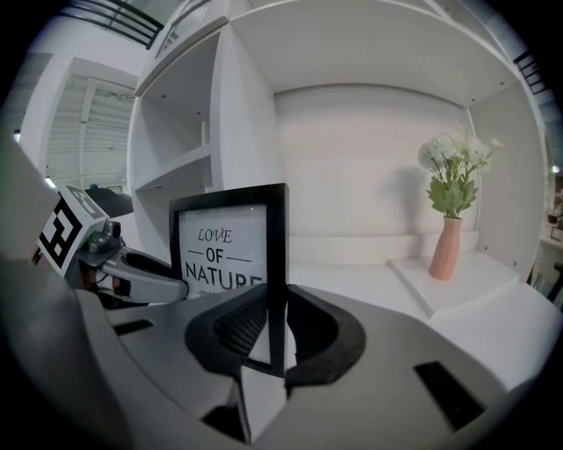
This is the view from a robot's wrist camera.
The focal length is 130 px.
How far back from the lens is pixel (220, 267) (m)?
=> 0.120 m
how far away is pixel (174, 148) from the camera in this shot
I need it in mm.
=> 286 mm
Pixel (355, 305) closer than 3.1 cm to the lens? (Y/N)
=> N
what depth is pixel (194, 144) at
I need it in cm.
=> 35.1 cm
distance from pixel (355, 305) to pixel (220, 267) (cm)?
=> 11.8 cm
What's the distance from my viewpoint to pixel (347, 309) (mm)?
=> 64 mm
